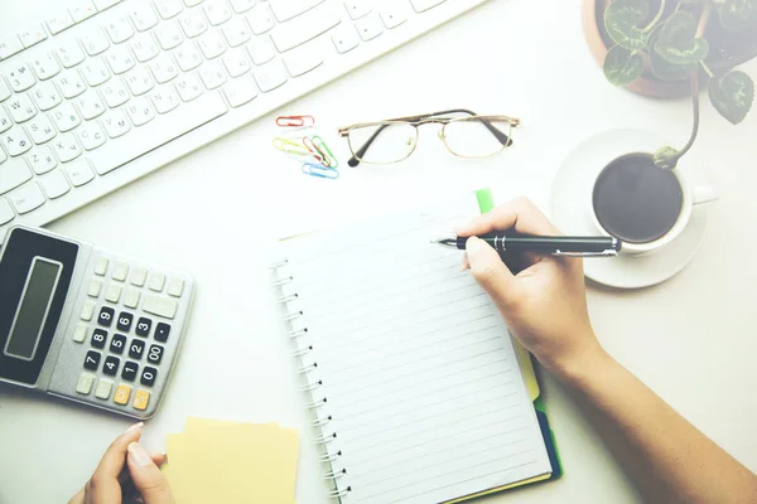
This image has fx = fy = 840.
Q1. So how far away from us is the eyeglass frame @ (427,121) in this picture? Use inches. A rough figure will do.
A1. about 26 inches

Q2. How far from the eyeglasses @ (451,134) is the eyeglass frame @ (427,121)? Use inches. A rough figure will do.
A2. about 1 inch

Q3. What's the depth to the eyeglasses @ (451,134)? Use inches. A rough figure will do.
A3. about 26 inches

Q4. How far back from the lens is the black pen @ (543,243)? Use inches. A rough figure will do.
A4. about 23 inches

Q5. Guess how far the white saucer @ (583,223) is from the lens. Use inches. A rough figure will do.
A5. about 25 inches

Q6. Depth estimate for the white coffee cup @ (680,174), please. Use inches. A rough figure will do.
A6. about 24 inches

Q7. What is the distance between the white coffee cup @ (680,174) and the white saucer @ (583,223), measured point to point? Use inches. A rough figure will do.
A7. about 3 inches

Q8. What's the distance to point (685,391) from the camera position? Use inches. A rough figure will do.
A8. about 26 inches

